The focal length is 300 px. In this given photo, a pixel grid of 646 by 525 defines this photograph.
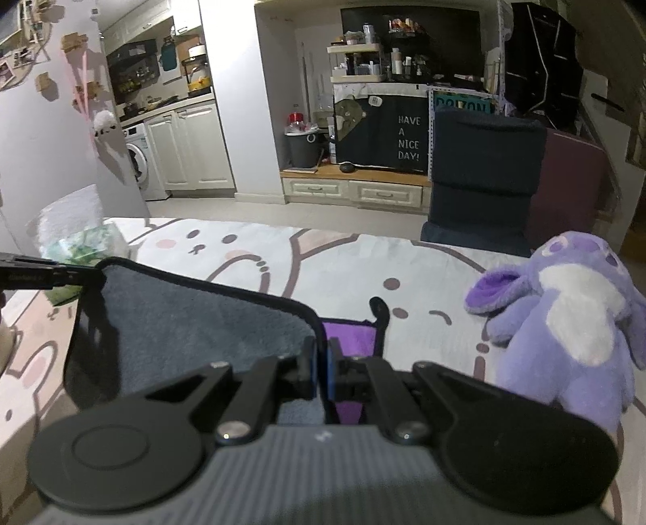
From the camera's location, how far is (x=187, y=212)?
2.341 m

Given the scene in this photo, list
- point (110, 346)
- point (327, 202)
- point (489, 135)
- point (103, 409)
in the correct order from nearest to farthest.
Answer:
1. point (103, 409)
2. point (110, 346)
3. point (489, 135)
4. point (327, 202)

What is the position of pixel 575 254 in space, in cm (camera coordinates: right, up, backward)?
(25.0, 2.0, -22.0)

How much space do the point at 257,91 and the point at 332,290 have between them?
187.9 centimetres

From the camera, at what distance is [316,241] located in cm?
42.7

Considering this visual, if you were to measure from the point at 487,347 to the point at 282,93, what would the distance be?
2.118 metres

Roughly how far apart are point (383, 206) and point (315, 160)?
58.5 centimetres

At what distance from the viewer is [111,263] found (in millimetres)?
214

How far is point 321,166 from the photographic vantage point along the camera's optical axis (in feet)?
6.754

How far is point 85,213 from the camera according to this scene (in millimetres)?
373

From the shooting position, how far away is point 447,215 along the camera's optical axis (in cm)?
96.8

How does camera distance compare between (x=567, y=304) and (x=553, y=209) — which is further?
(x=553, y=209)

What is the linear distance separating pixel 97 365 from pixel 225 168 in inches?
91.60

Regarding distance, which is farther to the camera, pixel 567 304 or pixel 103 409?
pixel 567 304

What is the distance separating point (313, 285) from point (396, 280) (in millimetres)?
99

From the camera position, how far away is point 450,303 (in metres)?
0.311

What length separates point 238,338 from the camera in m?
0.174

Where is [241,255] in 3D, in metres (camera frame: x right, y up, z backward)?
(-0.117, 0.026, -0.419)

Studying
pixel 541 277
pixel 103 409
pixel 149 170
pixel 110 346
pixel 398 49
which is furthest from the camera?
pixel 149 170

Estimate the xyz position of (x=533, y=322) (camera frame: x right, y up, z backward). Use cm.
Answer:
(18.1, -4.2, -21.1)

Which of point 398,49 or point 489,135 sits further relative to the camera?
point 398,49

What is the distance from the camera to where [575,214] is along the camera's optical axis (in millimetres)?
1242

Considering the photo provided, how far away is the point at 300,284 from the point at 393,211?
1.729 meters
